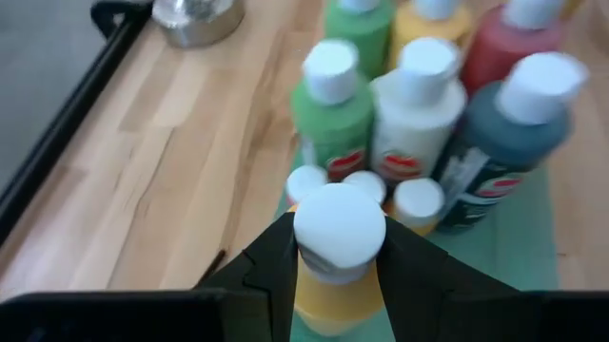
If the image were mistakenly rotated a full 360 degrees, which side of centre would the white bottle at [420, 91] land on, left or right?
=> right
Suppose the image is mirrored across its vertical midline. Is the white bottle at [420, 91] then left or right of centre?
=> left
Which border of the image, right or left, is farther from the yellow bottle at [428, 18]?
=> left
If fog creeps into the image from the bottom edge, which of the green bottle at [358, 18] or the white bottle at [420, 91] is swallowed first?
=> the white bottle
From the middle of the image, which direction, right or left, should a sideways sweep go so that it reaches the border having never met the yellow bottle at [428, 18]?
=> left
